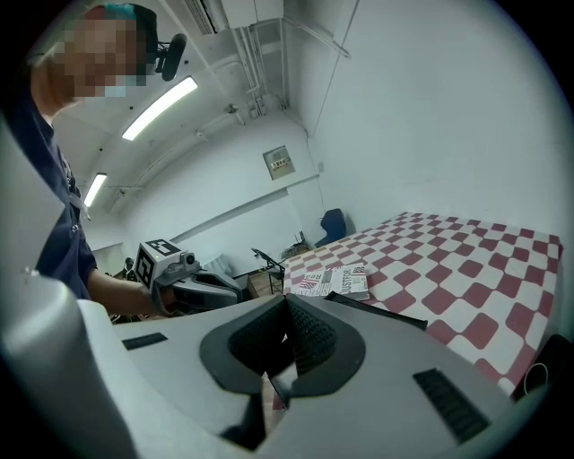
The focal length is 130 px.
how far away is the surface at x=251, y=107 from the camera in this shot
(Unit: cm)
198.7 centimeters

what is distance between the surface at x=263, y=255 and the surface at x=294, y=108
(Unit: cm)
283.4 centimeters

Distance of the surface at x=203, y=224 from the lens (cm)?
266.7 centimeters

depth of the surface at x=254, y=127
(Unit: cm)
232.3 centimeters

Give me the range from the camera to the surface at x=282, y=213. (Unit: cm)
264.3 centimeters

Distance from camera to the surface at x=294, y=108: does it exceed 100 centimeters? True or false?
true

